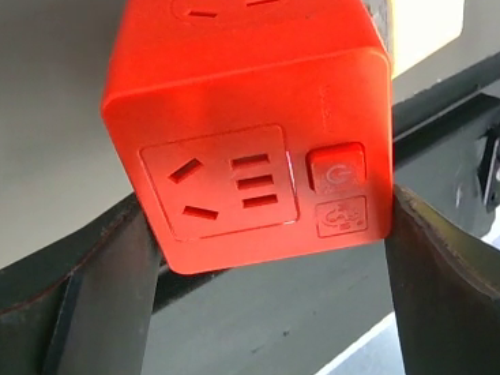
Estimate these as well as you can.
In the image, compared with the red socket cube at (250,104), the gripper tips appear lower.
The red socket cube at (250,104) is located 1.9 inches from the end effector's fingertips.
